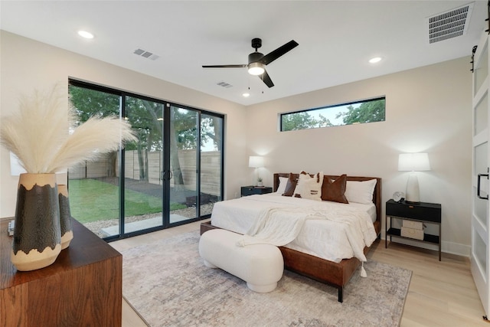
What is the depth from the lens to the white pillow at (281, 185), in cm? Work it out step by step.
Edge pixels: (284, 177), (280, 194)
True size across the line of sight ≈ 38.6 cm
Size in pixels = √((284 − 280)² + (194 − 177)²) = 17 px
Focal length ≈ 220 px
Depth = focal length × true size / size in pixels = 220 × 38.6 / 17 = 499.5 cm
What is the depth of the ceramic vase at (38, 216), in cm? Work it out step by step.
Edge pixels: (35, 173), (34, 270)
True size across the line of sight ≈ 37.1 cm
Size in pixels = √((35 − 34)² + (270 − 173)²) = 97 px
Depth = focal length × true size / size in pixels = 220 × 37.1 / 97 = 84.1 cm
